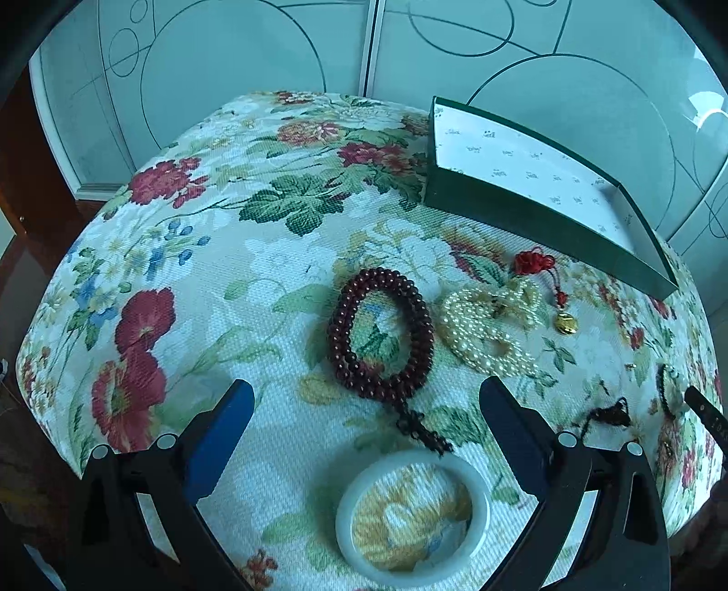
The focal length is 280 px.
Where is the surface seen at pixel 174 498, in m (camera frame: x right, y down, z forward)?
(-0.047, 0.048, 0.043)

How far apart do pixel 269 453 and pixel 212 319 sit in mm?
77

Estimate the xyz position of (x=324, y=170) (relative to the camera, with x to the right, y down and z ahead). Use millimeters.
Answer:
(-36, -110, 210)

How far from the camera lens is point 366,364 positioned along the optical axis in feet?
0.434

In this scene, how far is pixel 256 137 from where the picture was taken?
0.786ft

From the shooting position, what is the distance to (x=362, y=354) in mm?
135

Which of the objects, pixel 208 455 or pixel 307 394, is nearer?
pixel 208 455

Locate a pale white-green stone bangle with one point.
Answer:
(414,514)

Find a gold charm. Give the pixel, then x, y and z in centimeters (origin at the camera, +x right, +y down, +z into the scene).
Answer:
[566, 324], at (13.5, 1.4, 15.3)

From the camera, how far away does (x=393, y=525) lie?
3.68 inches

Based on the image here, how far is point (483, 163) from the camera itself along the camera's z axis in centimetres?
25.1

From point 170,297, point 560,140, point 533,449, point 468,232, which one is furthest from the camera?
point 560,140

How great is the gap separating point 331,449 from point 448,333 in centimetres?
8.2

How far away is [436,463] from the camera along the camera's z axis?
0.108 metres

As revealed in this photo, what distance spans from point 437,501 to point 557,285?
165 millimetres

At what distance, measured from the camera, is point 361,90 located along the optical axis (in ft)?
1.158

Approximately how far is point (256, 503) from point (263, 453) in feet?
0.081

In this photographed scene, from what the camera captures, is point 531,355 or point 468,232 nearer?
point 531,355

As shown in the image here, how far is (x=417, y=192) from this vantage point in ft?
0.676
